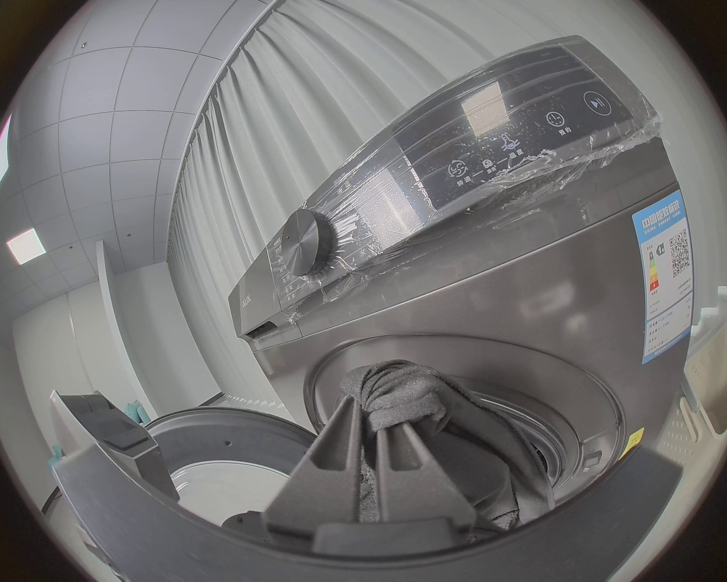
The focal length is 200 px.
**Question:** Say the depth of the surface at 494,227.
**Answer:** Around 100 millimetres.

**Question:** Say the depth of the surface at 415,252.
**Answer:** Around 129 millimetres.

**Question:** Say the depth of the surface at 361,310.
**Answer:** Around 170 millimetres.

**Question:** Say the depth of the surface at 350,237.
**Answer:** Around 150 millimetres.

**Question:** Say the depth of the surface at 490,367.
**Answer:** Around 134 millimetres.

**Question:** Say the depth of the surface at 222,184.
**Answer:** Around 1120 millimetres.

